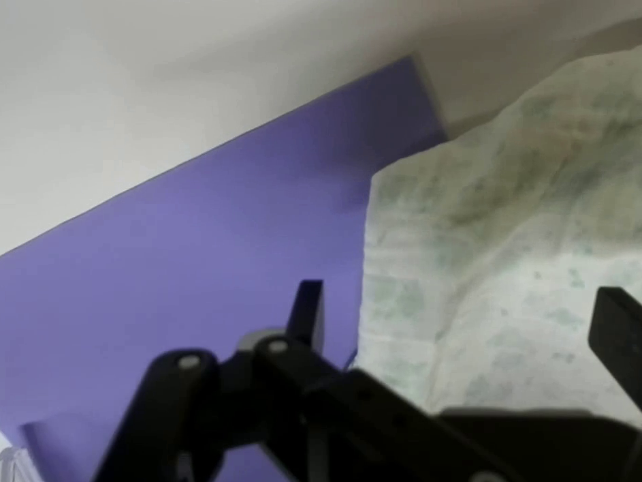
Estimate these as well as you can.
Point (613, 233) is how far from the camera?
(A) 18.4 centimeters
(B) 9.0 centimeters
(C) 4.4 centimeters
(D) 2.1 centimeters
(A)

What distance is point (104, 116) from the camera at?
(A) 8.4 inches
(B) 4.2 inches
(A)

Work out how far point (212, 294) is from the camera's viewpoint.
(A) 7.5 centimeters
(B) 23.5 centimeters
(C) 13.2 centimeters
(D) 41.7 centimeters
(B)

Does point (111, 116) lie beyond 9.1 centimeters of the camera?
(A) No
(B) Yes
(B)

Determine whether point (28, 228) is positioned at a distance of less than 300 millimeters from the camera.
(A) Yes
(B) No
(A)

